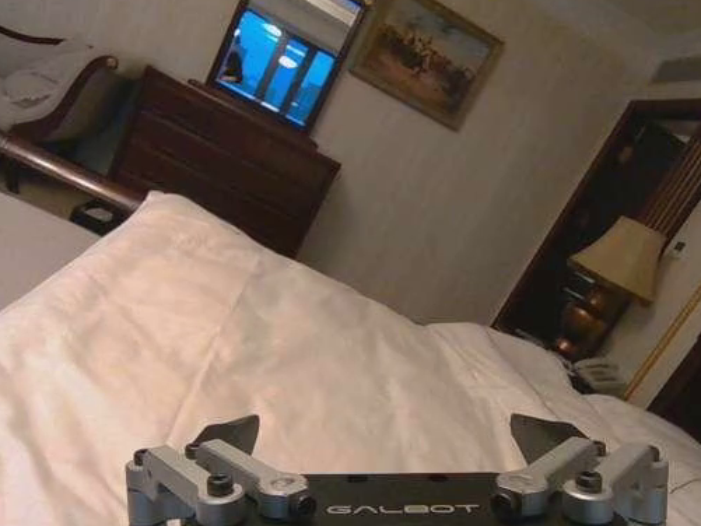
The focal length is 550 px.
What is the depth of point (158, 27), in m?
3.264
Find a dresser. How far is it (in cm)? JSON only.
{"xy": [218, 167], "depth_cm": 307.7}
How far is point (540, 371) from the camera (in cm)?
179.5
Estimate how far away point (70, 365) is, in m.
0.729
